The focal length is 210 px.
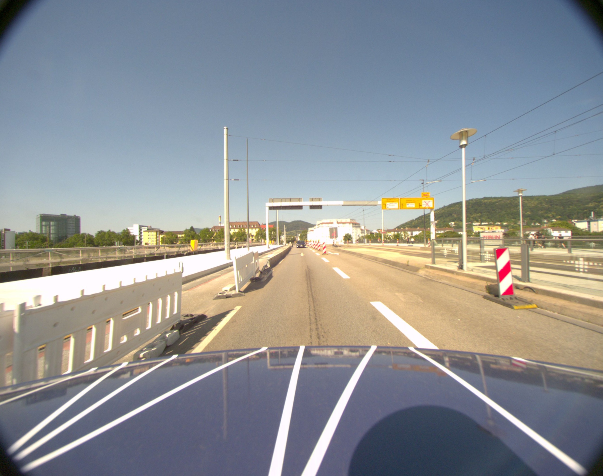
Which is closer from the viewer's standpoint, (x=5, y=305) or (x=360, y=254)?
(x=5, y=305)

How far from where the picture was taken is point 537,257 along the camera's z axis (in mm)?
12049

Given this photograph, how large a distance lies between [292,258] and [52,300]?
14063 millimetres

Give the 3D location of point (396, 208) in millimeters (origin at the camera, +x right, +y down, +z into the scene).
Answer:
(15990, -5442, 36071)

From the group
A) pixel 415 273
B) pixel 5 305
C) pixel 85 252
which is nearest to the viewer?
pixel 5 305

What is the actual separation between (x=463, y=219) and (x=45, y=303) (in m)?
11.8

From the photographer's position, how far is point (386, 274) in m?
9.17

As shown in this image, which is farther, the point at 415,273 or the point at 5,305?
the point at 415,273

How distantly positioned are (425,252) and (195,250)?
820 inches

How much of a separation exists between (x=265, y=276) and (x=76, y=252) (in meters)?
9.11

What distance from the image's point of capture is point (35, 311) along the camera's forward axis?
4.75 meters

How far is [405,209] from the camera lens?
36.2 meters

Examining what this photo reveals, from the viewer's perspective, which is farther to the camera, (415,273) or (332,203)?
(332,203)

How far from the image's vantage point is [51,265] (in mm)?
9078

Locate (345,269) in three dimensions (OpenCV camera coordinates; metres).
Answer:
(2.25, 1.51, 11.13)

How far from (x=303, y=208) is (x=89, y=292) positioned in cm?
3178

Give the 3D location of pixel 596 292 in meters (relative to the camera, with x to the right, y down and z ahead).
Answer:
(6.19, 1.10, 4.47)

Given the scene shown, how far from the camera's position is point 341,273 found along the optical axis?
9.74 meters

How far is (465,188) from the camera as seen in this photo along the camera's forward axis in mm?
6655

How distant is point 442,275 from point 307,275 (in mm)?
5156

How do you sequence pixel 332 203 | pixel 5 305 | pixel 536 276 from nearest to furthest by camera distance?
pixel 5 305, pixel 536 276, pixel 332 203

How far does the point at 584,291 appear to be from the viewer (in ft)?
15.2

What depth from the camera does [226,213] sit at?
49.6ft
